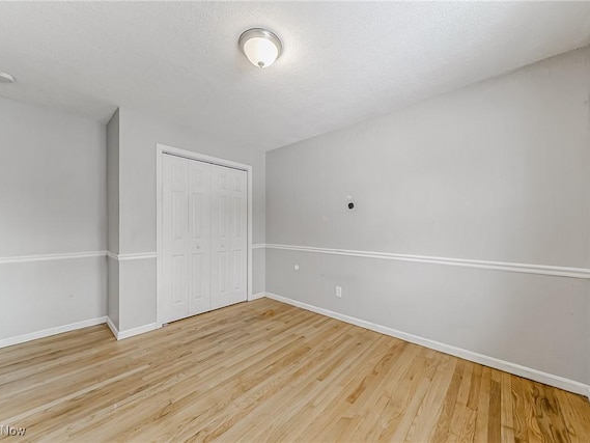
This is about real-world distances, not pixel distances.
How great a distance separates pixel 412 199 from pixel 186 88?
2.46 m

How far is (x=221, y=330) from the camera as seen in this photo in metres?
2.84

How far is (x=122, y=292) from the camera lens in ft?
8.76

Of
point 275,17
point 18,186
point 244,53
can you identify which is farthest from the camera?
point 18,186

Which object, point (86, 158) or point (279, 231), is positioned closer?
point (86, 158)

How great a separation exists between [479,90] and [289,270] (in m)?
3.05

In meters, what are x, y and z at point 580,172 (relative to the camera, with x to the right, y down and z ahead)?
(2.05, -0.35, 1.72)

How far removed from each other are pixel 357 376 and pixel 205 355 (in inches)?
54.3

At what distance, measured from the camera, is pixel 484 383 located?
1.86 m

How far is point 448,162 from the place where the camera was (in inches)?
90.9

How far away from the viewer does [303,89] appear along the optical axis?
2.29 m

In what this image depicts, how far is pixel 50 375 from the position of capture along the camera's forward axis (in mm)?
2026

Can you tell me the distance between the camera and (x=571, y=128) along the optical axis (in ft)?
5.72

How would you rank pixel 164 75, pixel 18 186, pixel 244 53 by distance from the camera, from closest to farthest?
pixel 244 53 < pixel 164 75 < pixel 18 186

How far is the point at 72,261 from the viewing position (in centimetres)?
288

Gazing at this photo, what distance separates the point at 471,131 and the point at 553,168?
2.17 ft

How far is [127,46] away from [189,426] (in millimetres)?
2542

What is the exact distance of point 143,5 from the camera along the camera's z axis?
142cm

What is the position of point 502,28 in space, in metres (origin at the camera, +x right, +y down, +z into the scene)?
(1.33, -1.24, 1.55)

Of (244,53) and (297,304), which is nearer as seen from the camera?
(244,53)

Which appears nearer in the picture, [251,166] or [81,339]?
[81,339]

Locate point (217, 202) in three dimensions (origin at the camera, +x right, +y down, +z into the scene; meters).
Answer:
(-1.11, -0.27, 3.56)

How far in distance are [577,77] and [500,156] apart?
0.65 meters
